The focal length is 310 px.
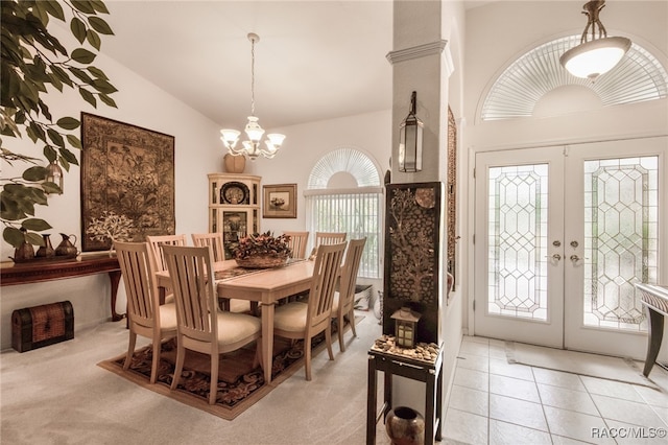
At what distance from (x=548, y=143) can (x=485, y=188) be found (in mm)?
712

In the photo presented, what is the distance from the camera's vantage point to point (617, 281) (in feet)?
9.61

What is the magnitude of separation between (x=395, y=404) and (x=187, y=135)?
15.6 feet

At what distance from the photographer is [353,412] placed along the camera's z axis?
2.09 metres

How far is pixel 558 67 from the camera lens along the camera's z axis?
3121mm

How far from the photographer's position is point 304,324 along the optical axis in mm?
2531

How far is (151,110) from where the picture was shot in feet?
14.3

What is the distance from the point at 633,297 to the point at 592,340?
1.77 ft

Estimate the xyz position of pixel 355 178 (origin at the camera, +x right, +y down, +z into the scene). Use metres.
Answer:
(0.34, -0.70, 4.88)

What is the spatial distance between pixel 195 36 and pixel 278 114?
5.50 ft

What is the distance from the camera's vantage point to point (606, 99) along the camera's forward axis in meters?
2.99

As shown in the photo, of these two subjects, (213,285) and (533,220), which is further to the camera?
(533,220)

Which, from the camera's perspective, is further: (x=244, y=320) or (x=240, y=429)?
(x=244, y=320)

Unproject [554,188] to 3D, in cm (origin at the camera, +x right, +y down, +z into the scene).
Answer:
(223, -34, 311)

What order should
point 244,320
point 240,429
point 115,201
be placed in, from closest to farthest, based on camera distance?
point 240,429 → point 244,320 → point 115,201

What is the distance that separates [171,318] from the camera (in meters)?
2.52

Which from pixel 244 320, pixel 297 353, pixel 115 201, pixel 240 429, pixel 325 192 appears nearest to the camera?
pixel 240 429

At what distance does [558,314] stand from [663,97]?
7.19ft

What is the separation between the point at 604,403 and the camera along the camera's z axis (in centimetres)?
221

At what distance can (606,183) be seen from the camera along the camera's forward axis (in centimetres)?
295

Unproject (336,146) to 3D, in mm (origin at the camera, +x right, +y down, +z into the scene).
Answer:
(42, -1209, 4914)

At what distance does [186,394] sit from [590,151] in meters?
4.12

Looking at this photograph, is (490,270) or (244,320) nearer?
(244,320)
